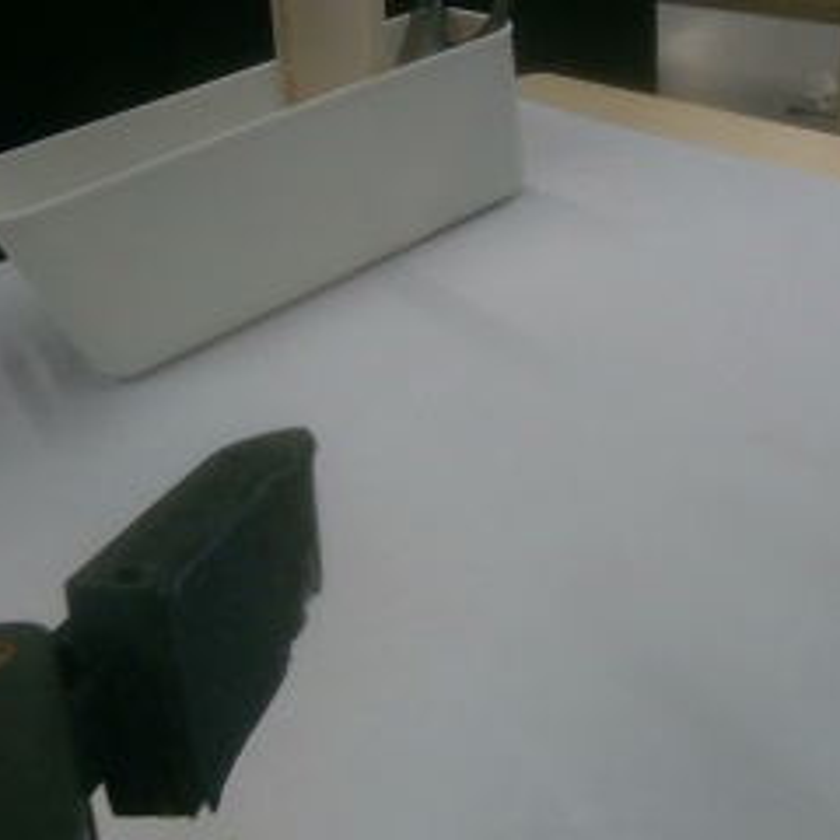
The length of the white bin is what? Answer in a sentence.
I make the white bin about 25.9 centimeters.

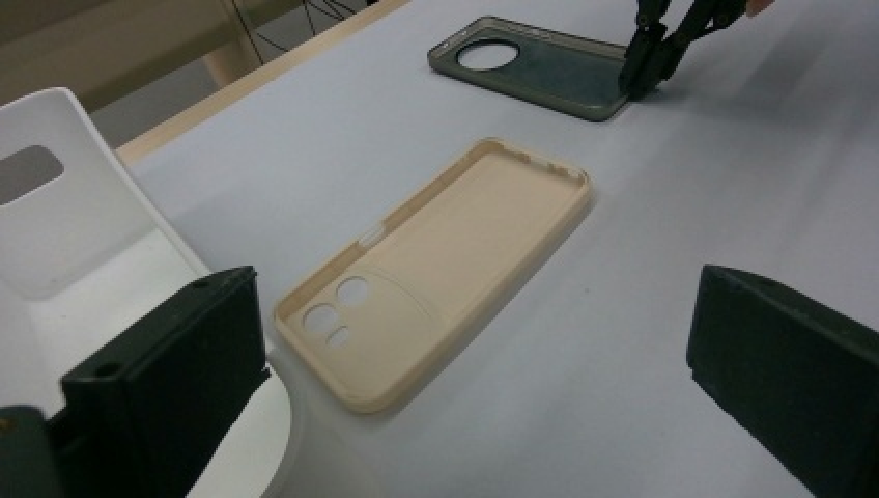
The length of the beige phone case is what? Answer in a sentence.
I make the beige phone case about 17.1 centimeters.

